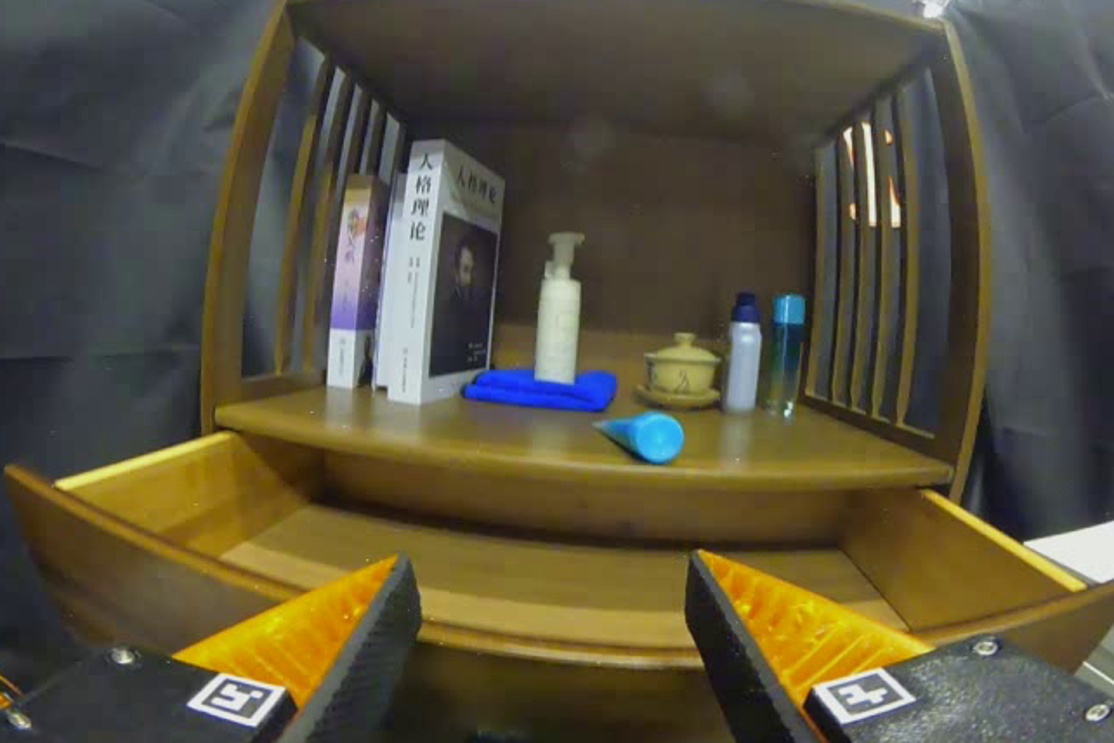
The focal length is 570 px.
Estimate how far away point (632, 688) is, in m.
0.138
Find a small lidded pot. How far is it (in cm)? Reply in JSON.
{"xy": [682, 370], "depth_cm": 56.2}
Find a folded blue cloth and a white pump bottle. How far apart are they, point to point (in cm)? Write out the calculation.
Folded blue cloth: at (542, 389), depth ≈ 54.8 cm
White pump bottle: at (559, 309), depth ≈ 59.6 cm
Gap across the image ≈ 9.2 cm
Depth gap = 59.6 - 54.8 = 4.8 cm
Distance = √(gap across the image² + depth gap²) = √(9.2² + 4.8²) = 10.4 cm
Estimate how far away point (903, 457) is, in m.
0.359
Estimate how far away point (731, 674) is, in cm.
9.3
